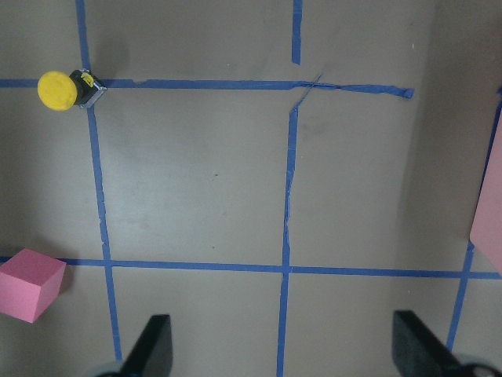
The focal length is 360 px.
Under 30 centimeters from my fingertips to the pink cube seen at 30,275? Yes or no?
No.
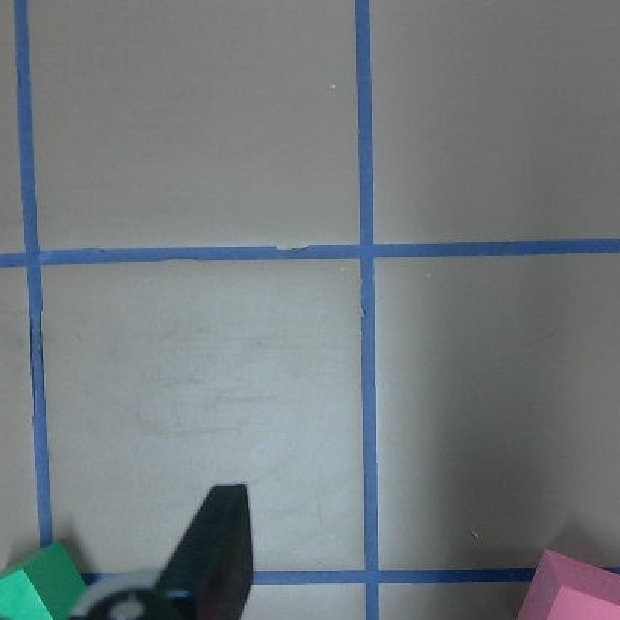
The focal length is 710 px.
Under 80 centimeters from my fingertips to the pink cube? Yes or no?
Yes.
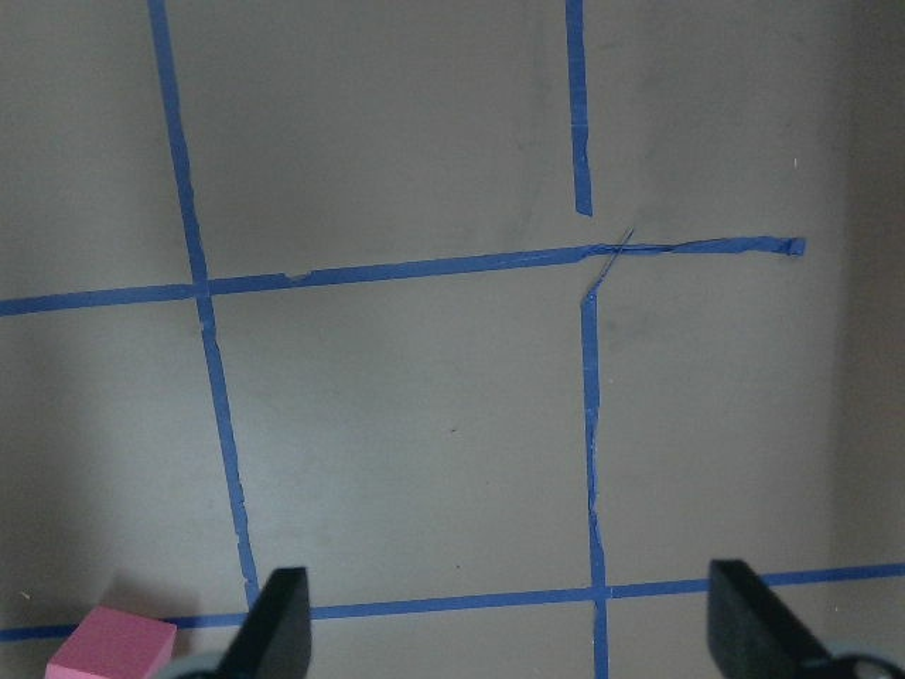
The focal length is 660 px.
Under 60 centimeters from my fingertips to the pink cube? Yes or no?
Yes.
